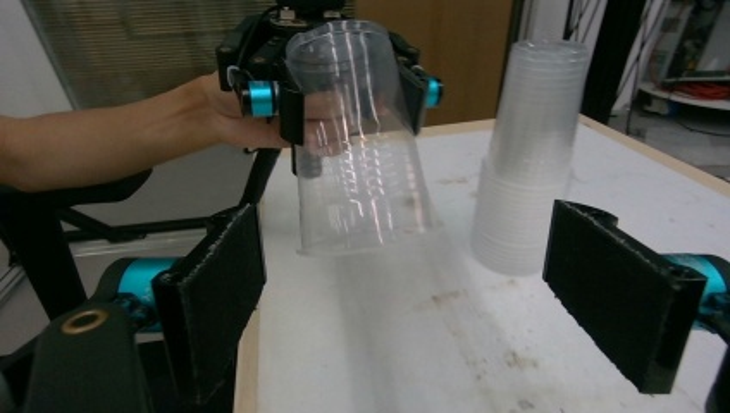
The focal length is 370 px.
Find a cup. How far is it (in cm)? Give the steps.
Pixel: (365, 209)
Opposite edges: (315, 28), (371, 248)
Apparent size = √((371 − 315)² + (248 − 28)²) = 227 px
Actual size ≈ 9.2 cm
Depth = focal length × actual size / apparent size = 370 × 9.2 / 227 = 15.0 cm
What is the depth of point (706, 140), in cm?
203.6
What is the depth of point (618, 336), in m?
0.075
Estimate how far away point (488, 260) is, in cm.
32.7
